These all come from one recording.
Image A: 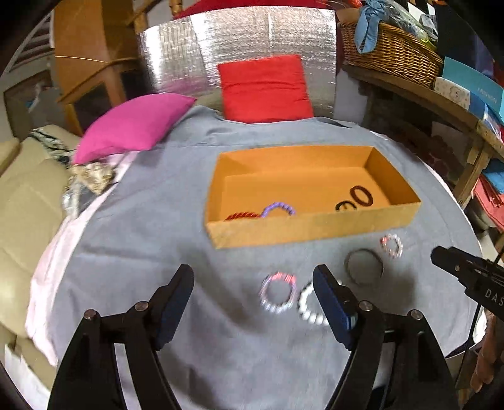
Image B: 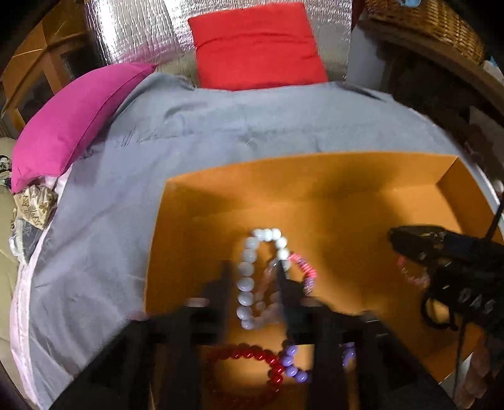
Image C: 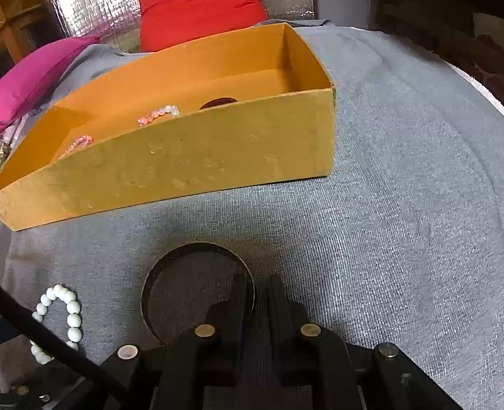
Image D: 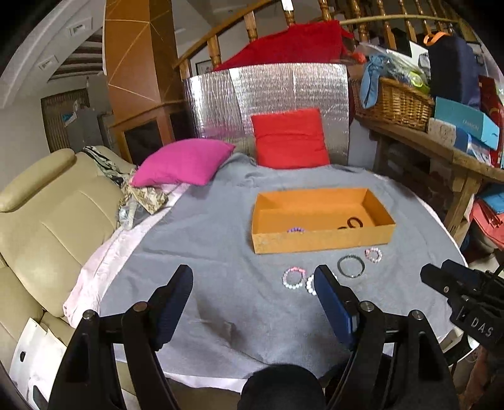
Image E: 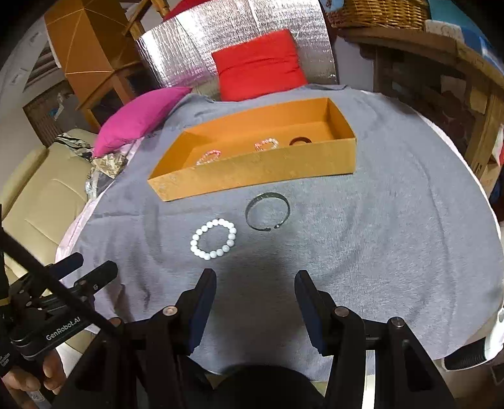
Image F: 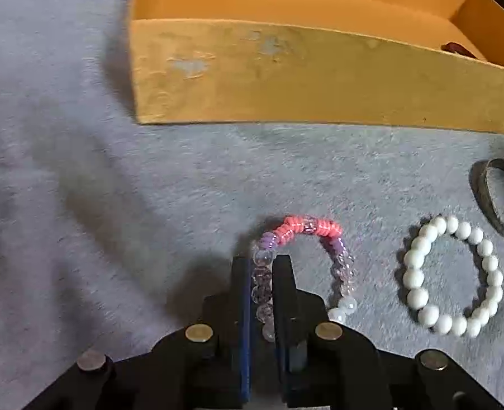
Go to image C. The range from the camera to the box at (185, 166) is 14.6 cm.
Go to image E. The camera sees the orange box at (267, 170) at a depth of 29.4 cm.
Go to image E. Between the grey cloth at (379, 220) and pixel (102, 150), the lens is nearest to the grey cloth at (379, 220).
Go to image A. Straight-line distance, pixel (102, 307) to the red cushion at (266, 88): 93.7 cm.
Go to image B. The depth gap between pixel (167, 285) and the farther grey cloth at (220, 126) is 17.4 cm.
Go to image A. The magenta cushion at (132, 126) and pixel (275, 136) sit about 43.3 cm from each other.
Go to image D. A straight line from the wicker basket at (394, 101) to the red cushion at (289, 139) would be 60.3 cm long.
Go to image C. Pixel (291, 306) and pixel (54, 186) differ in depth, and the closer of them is pixel (291, 306).
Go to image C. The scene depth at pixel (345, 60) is 27.0 cm.
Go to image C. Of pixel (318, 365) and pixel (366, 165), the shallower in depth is pixel (318, 365).
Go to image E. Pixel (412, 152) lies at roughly 26.9 cm from the camera.
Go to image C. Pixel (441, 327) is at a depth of 8.8 cm.
